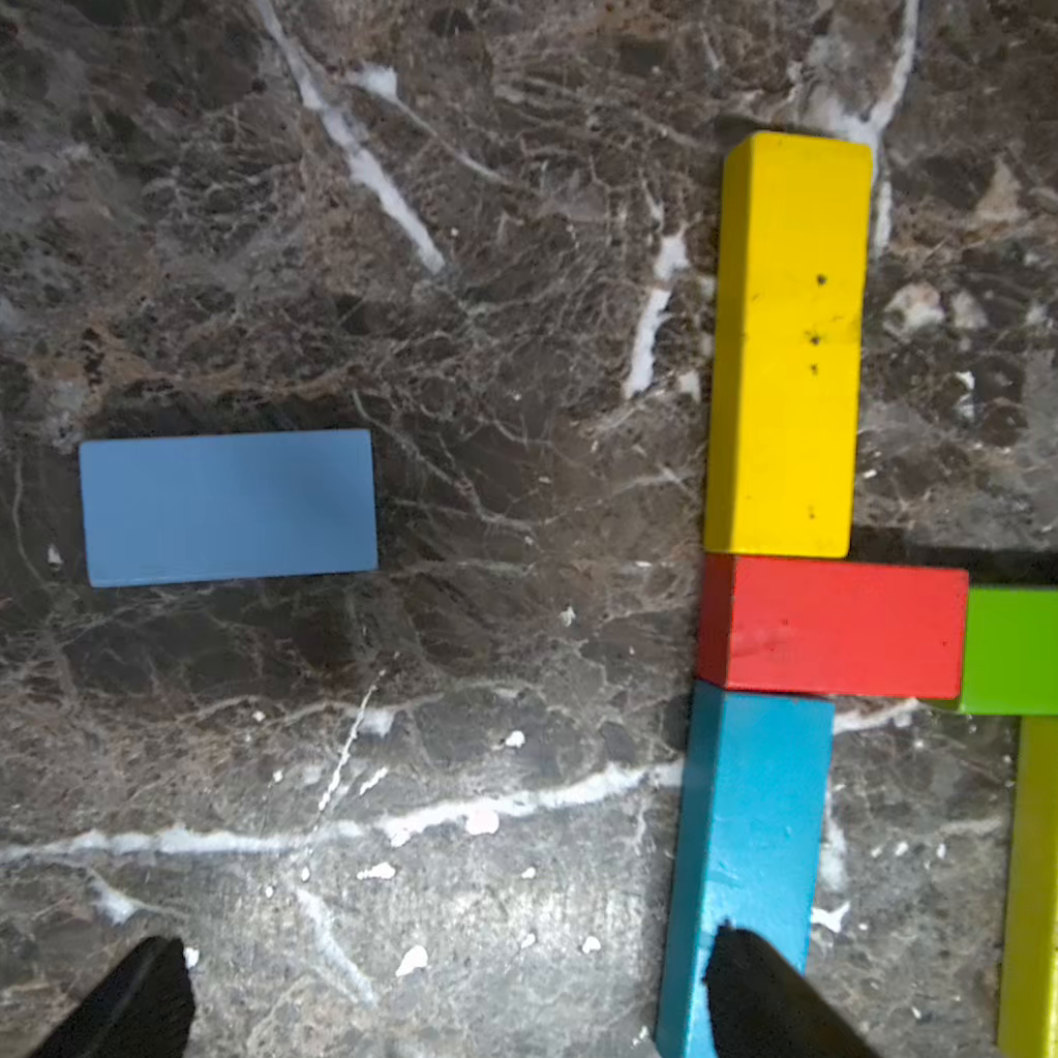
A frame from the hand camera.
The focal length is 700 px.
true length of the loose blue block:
6.1 centimeters
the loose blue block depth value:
14.8 centimeters
